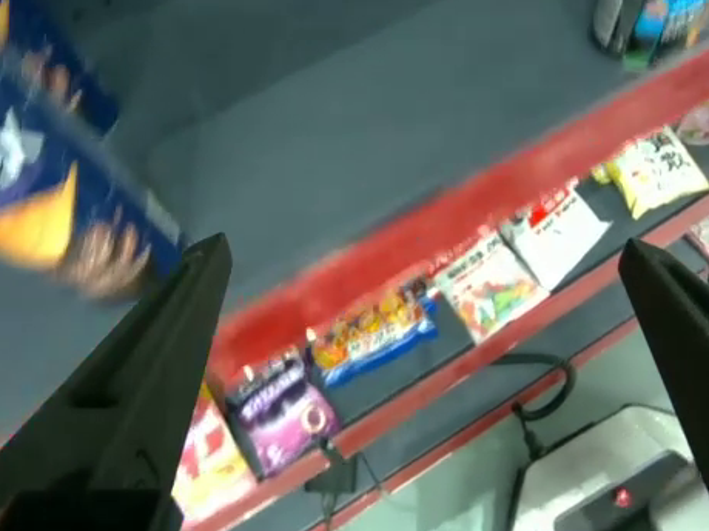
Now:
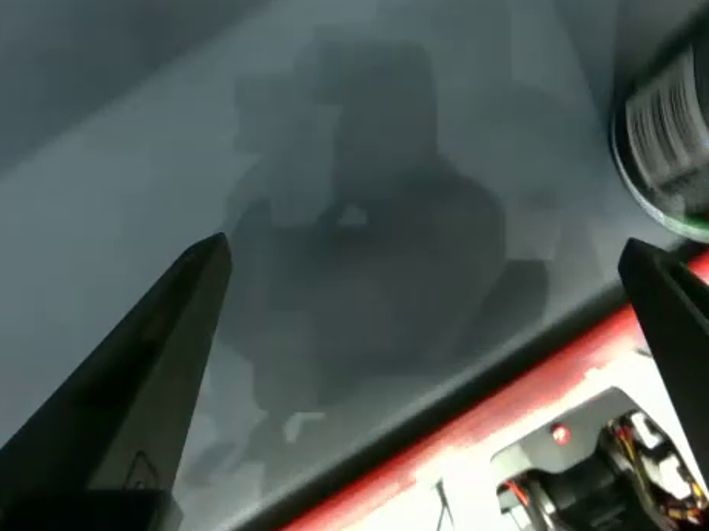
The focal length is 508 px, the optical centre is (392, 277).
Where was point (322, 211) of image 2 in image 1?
[463, 70]
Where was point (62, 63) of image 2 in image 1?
[338, 25]
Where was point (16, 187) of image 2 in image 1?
[313, 68]
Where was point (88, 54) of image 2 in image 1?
[350, 22]
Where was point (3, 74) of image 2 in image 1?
[310, 30]
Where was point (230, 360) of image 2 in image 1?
[419, 127]
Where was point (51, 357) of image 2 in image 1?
[328, 129]
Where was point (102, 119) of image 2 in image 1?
[356, 43]
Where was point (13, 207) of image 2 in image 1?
[312, 75]
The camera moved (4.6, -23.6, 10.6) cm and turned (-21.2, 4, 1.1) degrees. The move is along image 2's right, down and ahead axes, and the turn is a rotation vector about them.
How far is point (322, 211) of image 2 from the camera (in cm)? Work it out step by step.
Match in image 1: (463, 70)
Lens distortion: small
Corrected for the turn = (463, 70) rotated by (21.2, -4, -1.1) degrees = (434, -201)
Shift in y = -201 - 211 = -412 px
Pixels from centre = -201 - 277 = -478 px
Depth = (focal length * move down - pixels from centre * move ahead) / shift = (508 * (-23.6) - (-478) * 10.6) / (-412) = (-11988.8 - (-5066.8)) / (-412) = -6922 / (-412) = 16.8 cm
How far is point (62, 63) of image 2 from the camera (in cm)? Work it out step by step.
Match in image 1: (338, 25)
Lens distortion: small
Corrected for the turn = (338, 25) rotated by (21.2, -4, -1.1) degrees = (269, -283)
Shift in y = -283 - 63 = -346 px
Pixels from centre = -283 - 277 = -560 px
Depth = (focal length * move down - pixels from centre * move ahead) / shift = (508 * (-23.6) - (-560) * 10.6) / (-346) = (-11988.8 - (-5936)) / (-346) = -6052.8 / (-346) = 17.5 cm
